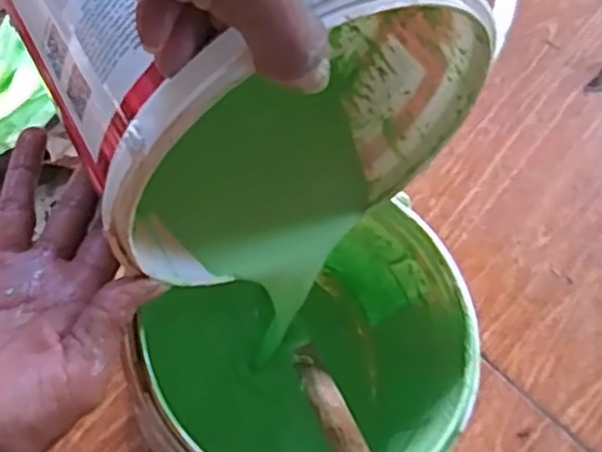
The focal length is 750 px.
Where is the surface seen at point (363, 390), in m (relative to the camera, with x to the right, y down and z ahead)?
(0.041, 0.117, 0.577)

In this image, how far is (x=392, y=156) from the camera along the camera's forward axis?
41.1cm

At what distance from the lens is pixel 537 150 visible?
0.71 m

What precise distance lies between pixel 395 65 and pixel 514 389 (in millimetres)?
326

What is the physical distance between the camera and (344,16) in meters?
0.26

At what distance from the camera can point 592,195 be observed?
0.70 m

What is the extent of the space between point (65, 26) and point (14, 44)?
0.33m

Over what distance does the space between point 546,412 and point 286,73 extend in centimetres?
47.1

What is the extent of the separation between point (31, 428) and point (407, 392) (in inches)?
10.53

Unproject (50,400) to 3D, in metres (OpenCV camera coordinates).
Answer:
(-0.103, 0.071, 0.300)

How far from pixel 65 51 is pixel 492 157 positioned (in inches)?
18.88

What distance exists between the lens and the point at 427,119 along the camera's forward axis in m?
0.39

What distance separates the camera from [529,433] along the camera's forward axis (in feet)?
2.04

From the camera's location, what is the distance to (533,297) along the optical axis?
2.169 ft

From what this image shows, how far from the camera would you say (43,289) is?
342 millimetres

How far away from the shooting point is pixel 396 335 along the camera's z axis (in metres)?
0.53

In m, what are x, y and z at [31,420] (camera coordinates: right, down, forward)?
(-0.109, 0.079, 0.296)
